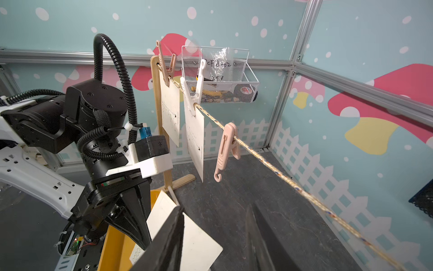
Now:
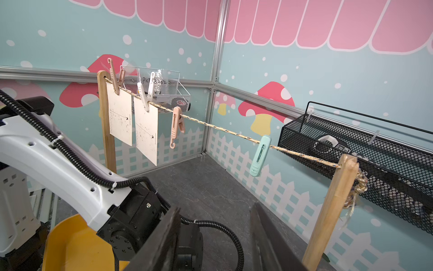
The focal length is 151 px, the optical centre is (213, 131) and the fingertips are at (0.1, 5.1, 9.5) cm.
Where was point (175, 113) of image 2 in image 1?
[226, 133]
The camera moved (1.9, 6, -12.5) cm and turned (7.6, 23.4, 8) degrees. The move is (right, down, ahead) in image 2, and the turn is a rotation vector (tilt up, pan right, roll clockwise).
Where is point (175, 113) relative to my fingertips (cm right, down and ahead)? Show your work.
Same point in image 1: (226, 133)
Lens distortion: small
With the camera's turn undone = (226, 133) rotated by (-7.6, -23.4, -8) degrees = (164, 157)
Shift in y = 157 - 113 = 44 px
Pixels from centre = 157 - 131 = 26 px
Depth = (focal length × move down - pixels from centre × move ahead) / shift = (151 × 6 - 26 × (-12.5)) / 44 = (906 - (-325)) / 44 = 1231 / 44 = 28.0 cm
Right of the camera ≈ -7.0 cm
Down from the camera ≈ -3.1 cm
From the fingertips = (right, down, depth) - fingertips = (-7.0, -3.1, 28.0) - (0.1, 5.1, 9.5) = (-7.1, -8.2, 18.5) cm
Would closing now pinch that exact spot? no
